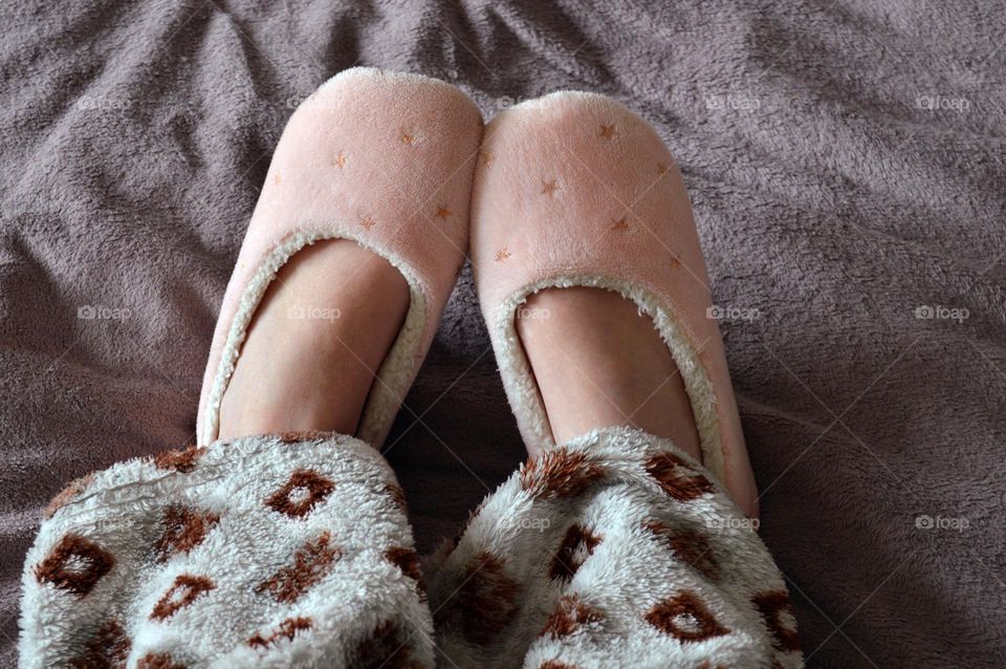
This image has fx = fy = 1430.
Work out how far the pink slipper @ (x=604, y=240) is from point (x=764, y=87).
I'd say 136 mm.
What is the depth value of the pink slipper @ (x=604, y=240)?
About 601 mm from the camera.
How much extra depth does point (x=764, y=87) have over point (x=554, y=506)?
Something like 151 mm.
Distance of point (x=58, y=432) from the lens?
Looks like 582 mm.
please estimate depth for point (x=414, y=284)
Looks like 605 mm.
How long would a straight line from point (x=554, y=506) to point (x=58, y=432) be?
~209 mm
